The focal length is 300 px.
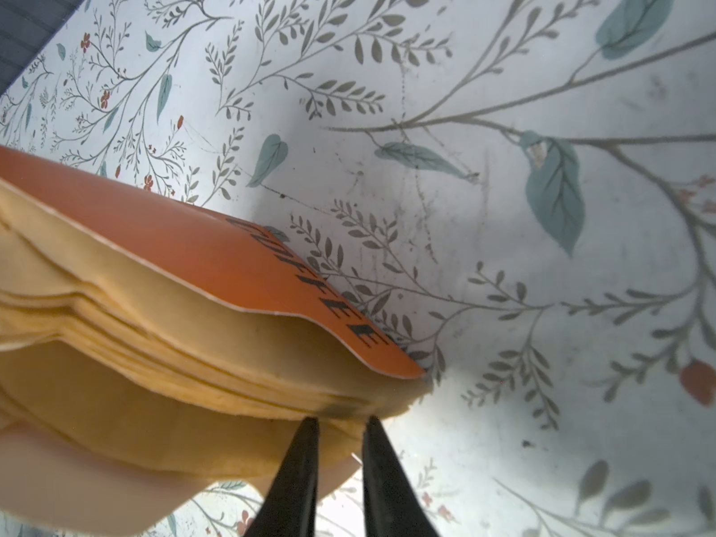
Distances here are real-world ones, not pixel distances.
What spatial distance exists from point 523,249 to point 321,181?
8.9cm

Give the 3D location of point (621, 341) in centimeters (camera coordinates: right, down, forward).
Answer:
(7.8, 2.0, 9.4)

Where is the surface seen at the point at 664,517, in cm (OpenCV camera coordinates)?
(8.4, 6.4, 9.0)

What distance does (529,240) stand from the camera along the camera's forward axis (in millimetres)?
105

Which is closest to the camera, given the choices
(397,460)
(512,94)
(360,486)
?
(397,460)

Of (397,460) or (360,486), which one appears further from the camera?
(360,486)

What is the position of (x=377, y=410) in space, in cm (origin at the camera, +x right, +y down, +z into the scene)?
(0.6, 4.5, 10.3)

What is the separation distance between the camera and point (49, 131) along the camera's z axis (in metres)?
0.300

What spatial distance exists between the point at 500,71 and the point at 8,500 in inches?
7.00

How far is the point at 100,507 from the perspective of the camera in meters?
0.071

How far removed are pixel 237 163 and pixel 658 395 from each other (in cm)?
19.5

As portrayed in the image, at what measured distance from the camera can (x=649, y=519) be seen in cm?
9.1

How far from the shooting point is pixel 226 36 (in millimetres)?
176

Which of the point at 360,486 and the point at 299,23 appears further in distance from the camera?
the point at 299,23

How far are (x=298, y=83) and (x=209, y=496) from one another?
22.1 cm

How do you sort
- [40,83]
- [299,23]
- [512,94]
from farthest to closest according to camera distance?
[40,83] → [299,23] → [512,94]

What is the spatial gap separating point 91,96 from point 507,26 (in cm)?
33.7

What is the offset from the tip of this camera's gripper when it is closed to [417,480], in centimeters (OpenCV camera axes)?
(2.9, 2.8, 2.5)

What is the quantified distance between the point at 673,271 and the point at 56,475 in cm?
16.7

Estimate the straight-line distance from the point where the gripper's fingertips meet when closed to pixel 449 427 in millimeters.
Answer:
45

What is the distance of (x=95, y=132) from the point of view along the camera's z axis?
0.822ft

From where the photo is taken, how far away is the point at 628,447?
0.305 ft

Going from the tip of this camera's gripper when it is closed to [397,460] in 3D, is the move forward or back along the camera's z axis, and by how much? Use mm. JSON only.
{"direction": "back", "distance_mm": 20}

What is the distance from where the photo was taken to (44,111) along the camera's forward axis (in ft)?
1.011

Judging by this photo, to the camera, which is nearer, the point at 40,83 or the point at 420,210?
the point at 420,210

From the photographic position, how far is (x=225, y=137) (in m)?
0.174

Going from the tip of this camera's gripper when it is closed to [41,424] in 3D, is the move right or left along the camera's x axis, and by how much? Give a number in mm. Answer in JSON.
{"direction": "left", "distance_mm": 71}
